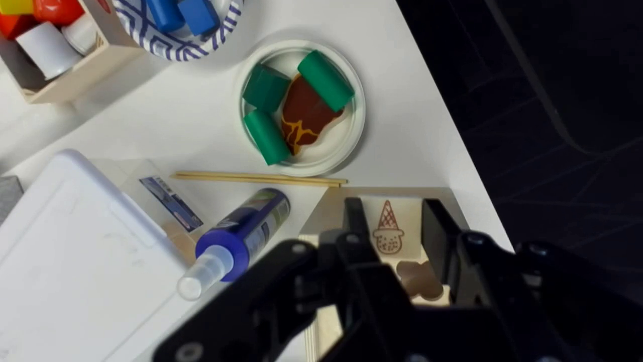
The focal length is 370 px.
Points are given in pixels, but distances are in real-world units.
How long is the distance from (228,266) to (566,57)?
0.961ft

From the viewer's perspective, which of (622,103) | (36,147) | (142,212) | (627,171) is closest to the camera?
(622,103)

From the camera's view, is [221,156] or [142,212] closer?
[142,212]

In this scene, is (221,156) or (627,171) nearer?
(221,156)

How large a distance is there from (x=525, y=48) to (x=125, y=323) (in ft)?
1.47

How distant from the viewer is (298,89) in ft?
1.32

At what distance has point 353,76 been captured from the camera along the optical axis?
0.39 meters

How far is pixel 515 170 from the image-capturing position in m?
1.14

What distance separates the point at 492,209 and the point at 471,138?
30.71 inches

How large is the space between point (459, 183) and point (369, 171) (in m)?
0.10

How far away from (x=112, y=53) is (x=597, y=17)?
0.43m

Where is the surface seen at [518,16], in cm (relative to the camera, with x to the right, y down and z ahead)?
(12.2, -10.4, 23.1)

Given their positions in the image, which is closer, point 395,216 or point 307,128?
point 395,216

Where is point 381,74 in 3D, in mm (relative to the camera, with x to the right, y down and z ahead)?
(61, -116, 397)

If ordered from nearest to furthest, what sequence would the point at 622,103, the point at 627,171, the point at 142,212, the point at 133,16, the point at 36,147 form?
the point at 622,103
the point at 142,212
the point at 133,16
the point at 36,147
the point at 627,171

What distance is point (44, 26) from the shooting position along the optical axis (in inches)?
15.11

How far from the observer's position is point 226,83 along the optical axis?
0.43 m

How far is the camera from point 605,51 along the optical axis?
0.23 m

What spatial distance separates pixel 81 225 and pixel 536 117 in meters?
1.16

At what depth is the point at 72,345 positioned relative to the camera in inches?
16.61

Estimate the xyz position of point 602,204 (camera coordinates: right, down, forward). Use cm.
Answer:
(85.1, 7.1, 113.1)

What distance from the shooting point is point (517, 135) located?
1.12 m

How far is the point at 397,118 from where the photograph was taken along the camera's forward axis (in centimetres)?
40.5
